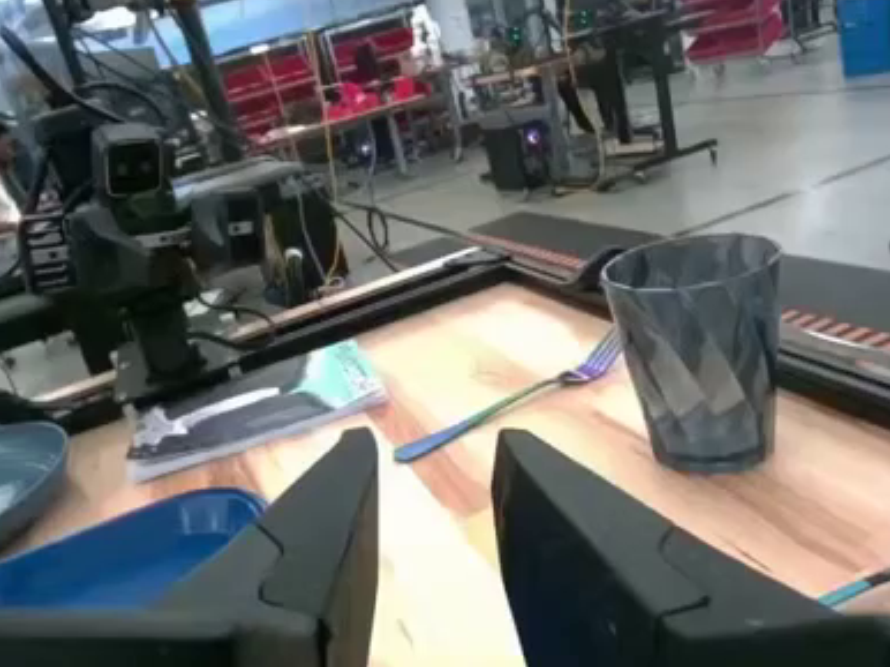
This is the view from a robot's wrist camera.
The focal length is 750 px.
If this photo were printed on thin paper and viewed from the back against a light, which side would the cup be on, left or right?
left
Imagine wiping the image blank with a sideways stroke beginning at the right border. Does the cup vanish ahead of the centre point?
yes
